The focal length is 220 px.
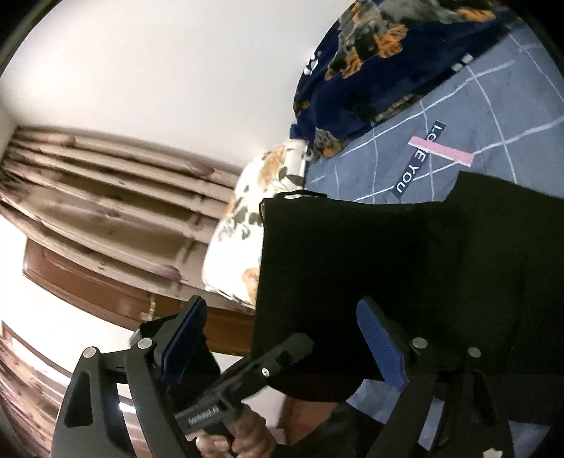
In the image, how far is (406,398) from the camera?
4.4cm

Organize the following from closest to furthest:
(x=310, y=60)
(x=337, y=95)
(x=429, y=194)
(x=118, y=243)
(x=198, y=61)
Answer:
(x=429, y=194), (x=337, y=95), (x=310, y=60), (x=198, y=61), (x=118, y=243)

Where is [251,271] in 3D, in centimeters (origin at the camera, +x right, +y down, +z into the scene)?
(-8.9, 9.7, 65.9)

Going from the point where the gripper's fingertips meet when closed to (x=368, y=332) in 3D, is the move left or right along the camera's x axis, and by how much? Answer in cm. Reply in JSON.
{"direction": "right", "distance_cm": 4.3}

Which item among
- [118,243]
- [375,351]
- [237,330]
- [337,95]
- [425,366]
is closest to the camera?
[425,366]

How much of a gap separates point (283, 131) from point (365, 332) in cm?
77.7

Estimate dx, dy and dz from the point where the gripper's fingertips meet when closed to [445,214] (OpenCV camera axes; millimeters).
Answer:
(178, -64, 56)

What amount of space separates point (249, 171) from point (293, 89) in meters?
0.411

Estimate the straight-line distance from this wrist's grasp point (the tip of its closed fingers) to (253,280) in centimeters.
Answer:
53.1

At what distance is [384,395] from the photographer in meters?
0.191

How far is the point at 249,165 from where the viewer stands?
90.4 cm

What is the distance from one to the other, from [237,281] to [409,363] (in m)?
0.664

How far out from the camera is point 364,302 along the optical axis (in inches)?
4.11

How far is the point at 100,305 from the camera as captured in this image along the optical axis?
85.2 cm

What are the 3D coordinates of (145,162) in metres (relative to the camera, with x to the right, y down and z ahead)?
(-0.693, -0.393, 0.903)

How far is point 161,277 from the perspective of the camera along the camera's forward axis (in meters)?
0.917

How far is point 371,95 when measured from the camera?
30.2 cm

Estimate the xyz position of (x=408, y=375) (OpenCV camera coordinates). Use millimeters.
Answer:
(42, 45, 53)

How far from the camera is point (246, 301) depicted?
2.147 ft

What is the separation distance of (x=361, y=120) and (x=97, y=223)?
47.53 inches

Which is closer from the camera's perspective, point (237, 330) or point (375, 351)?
point (375, 351)

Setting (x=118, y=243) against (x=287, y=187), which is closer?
(x=287, y=187)

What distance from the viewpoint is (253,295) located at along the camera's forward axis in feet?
2.083

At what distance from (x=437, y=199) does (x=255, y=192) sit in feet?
2.035

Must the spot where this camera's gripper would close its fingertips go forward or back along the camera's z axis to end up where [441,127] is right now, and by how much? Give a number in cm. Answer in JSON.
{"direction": "forward", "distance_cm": 8.4}

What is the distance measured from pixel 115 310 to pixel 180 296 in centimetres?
44.6

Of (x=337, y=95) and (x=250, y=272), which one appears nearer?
(x=337, y=95)
